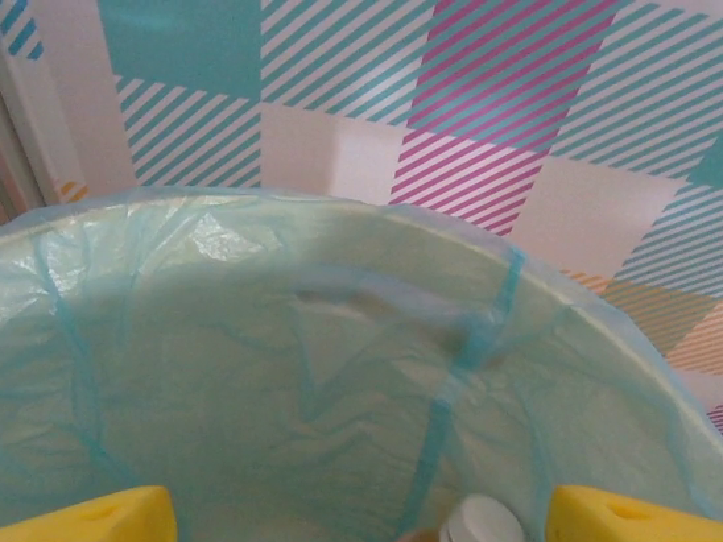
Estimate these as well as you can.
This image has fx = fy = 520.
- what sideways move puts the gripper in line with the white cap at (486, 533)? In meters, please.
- 0.05 m to the right, more or less.
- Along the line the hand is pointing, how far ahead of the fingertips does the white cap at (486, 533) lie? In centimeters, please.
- 7 cm more.
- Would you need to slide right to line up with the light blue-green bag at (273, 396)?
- no
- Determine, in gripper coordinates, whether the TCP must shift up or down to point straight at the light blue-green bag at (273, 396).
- It's down.
